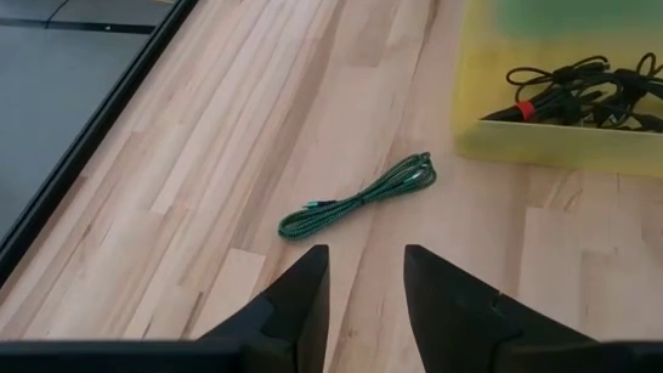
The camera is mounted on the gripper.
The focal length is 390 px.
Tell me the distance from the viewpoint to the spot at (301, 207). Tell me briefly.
Depth: 41.6 cm.
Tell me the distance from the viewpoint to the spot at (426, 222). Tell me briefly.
Depth: 37.8 cm.
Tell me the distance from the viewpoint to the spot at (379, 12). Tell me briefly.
Depth: 55.8 cm.
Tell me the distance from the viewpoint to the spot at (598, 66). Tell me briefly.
Depth: 41.1 cm.
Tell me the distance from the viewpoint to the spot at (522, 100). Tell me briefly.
Depth: 42.7 cm.
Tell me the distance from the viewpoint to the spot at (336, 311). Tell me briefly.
Depth: 35.1 cm.
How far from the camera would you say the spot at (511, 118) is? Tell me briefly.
Close to 38.9 cm.
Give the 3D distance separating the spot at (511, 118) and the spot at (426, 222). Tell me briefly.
Looks like 13.5 cm.
